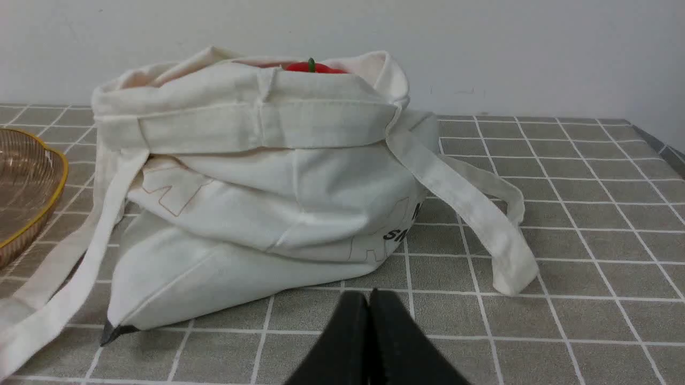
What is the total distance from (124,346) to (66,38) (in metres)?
0.369

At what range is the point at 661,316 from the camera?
0.349 metres

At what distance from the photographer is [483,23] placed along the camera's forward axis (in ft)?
1.729

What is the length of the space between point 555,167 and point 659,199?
9.7cm

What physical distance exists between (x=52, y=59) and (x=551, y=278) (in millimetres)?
552

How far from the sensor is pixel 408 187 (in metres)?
0.315

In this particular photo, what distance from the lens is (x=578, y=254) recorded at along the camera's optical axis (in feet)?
1.309

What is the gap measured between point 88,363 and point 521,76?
517 mm

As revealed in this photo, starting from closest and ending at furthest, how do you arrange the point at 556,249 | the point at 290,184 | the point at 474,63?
1. the point at 290,184
2. the point at 556,249
3. the point at 474,63

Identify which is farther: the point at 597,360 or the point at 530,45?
the point at 530,45

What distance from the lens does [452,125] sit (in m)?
0.576

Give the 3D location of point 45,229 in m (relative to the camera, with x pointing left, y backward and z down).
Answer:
(0.252, -0.414, 0.027)

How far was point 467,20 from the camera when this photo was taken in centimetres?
52.3

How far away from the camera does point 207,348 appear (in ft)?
1.027

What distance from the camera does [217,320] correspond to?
33.1cm

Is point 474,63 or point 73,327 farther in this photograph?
point 474,63

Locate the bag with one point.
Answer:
[257, 203]

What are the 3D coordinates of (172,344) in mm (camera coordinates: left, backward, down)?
(110, -315, 95)
